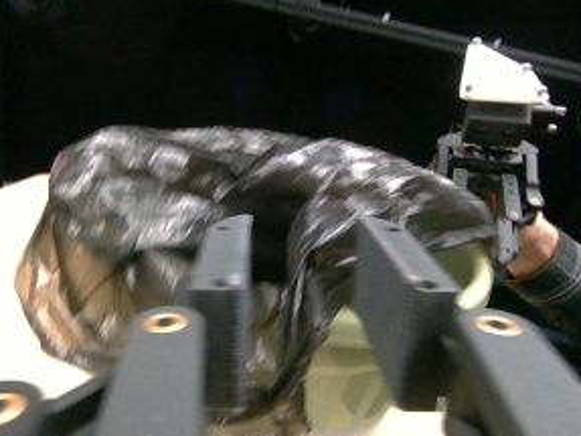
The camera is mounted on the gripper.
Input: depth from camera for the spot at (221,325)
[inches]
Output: 2.9 in.
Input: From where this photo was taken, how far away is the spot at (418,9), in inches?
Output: 47.3 in.
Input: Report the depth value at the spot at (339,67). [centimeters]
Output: 129.9 cm.
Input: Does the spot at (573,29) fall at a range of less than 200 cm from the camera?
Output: Yes.
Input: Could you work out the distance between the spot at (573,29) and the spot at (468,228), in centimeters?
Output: 131.3 cm.
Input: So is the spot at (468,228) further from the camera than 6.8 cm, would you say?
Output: Yes.
